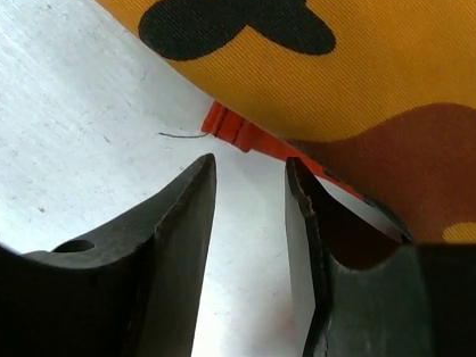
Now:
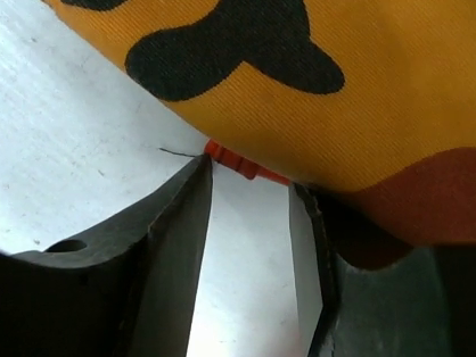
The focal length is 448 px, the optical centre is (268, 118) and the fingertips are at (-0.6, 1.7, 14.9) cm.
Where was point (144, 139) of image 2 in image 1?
[148, 106]
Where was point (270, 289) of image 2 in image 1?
[263, 259]
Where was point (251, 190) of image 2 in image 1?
[245, 159]
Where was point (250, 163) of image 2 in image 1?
[248, 125]
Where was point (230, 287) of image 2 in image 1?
[225, 256]
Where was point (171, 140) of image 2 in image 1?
[174, 108]
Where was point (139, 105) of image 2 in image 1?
[146, 72]
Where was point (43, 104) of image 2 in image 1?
[55, 69]
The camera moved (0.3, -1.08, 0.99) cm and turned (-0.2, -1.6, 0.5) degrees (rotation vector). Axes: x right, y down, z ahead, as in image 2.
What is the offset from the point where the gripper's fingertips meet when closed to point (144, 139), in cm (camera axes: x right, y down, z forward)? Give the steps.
In image 1: (148, 106)
Lens distortion: small
With the camera's turn undone = (148, 106) rotated by (0.2, 1.6, -0.5) degrees = (161, 106)
Parallax in y = 106 - 139 = -33 px
Pixels from centre = 106 - 118 = -12 px
Depth = (focal length * move down - pixels from centre * move ahead) / parallax = (448 * (-1.08) - (-12) * 0.99) / (-33) = (-483.84 - (-11.88)) / (-33) = -471.96 / (-33) = 14.3 cm
Right of the camera = (x - centre x) * depth / focal length = (144 - 268) * 14.3 / 448 = -4.0 cm
Down from the camera = (y - centre y) * depth / focal length = (139 - 118) * 14.3 / 448 = 0.7 cm
From the fingertips = (right, down, depth) - fingertips = (-4.0, 0.7, 14.3) - (-0.6, 1.7, 14.9) = (-3.4, -1.0, -0.6) cm
Would closing now pinch that exact spot? maybe
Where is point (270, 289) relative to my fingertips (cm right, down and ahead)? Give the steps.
In image 1: (263, 259)
Lens distortion: small
With the camera's turn undone = (263, 259) rotated by (0.2, 1.6, -0.5) degrees = (277, 257)
Parallax in y = 257 - 289 = -32 px
Pixels from centre = 257 - 118 = 139 px
Depth = (focal length * move down - pixels from centre * move ahead) / parallax = (448 * (-1.08) - 139 * 0.99) / (-32) = (-483.84 - 137.61) / (-32) = -621.45 / (-32) = 19.4 cm
Right of the camera = (x - centre x) * depth / focal length = (270 - 268) * 19.4 / 448 = 0.1 cm
Down from the camera = (y - centre y) * depth / focal length = (289 - 118) * 19.4 / 448 = 7.4 cm
From the fingertips = (right, down, depth) - fingertips = (0.1, 7.4, 19.4) - (-0.6, 1.7, 14.9) = (0.7, 5.7, 4.5) cm
Would closing now pinch that exact spot? no
